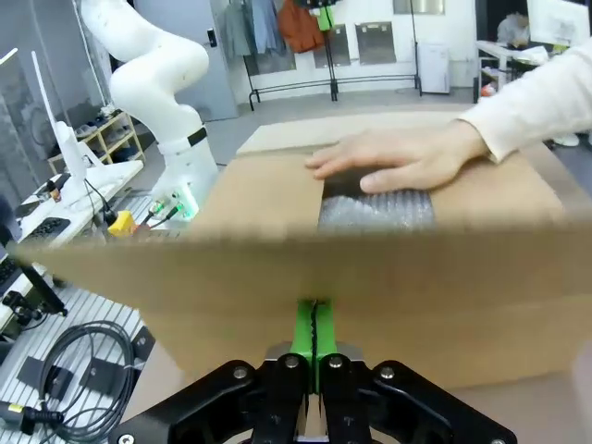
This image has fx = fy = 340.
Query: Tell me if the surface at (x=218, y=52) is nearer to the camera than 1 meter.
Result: No.
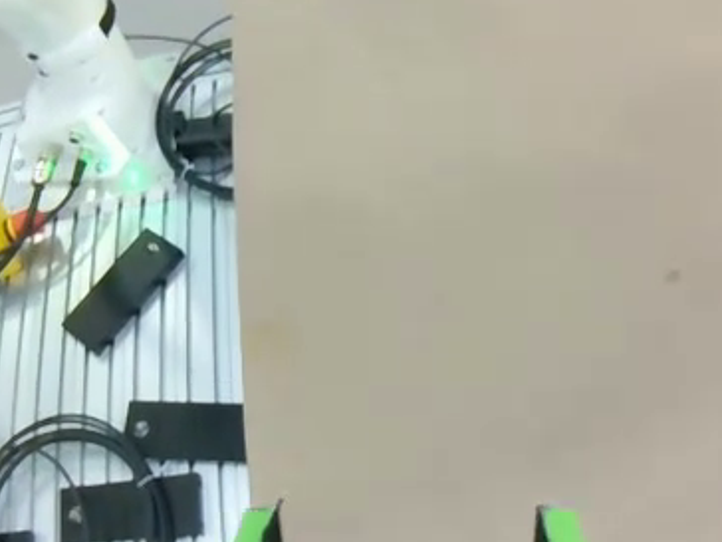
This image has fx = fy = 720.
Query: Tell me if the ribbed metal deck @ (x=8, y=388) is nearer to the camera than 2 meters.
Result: Yes.
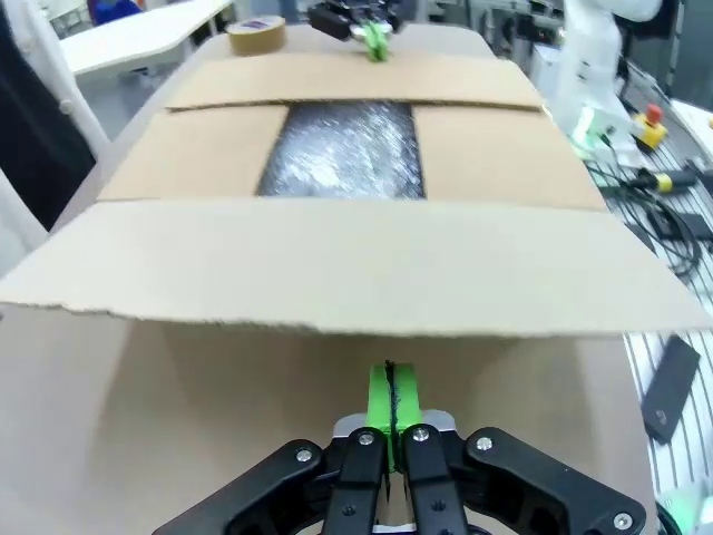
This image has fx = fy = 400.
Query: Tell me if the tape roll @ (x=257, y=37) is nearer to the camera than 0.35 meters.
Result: No.
